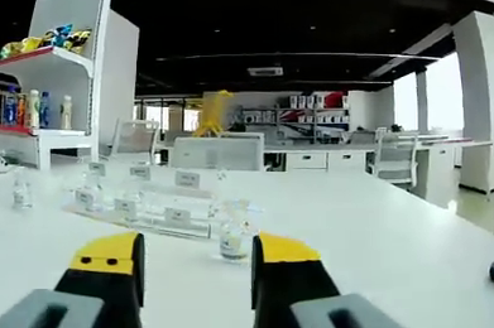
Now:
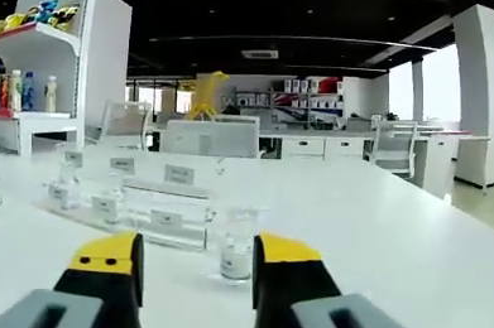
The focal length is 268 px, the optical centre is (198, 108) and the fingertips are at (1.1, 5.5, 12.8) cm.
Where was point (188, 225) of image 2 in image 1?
[195, 221]
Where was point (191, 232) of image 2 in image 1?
[197, 226]
